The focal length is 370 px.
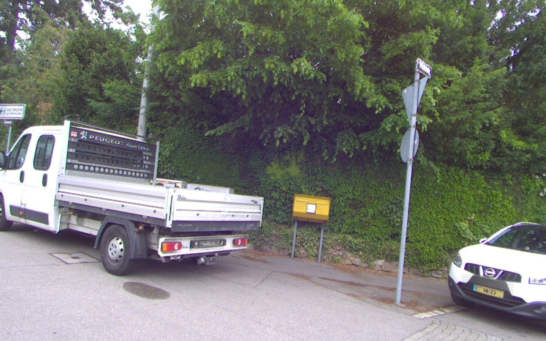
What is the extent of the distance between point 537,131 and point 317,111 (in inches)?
225

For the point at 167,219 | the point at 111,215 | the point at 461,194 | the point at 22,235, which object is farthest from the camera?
the point at 461,194

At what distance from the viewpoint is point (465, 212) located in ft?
29.2

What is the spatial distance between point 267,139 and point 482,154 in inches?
207

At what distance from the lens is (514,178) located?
9.36m

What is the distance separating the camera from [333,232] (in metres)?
8.99

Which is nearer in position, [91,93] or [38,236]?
[38,236]

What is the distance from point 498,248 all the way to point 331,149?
3971 millimetres

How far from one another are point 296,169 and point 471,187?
4275 millimetres

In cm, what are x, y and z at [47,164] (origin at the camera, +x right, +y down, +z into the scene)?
(-402, -10, 668)

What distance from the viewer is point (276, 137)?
928 centimetres

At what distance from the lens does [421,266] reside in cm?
889

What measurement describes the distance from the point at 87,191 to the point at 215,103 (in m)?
3.91

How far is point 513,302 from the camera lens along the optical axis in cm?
542

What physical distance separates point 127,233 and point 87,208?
1044mm

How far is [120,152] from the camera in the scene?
731cm

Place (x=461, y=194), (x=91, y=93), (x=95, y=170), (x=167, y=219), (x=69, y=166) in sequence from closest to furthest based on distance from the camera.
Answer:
(x=167, y=219) → (x=69, y=166) → (x=95, y=170) → (x=461, y=194) → (x=91, y=93)

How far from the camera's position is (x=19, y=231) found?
793cm

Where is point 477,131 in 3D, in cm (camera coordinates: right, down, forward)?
(468, -84, 856)

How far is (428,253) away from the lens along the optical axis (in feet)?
28.8

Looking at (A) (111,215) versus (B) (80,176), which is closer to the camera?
(A) (111,215)

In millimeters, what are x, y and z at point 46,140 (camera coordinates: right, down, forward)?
(-4079, -524, 6794)
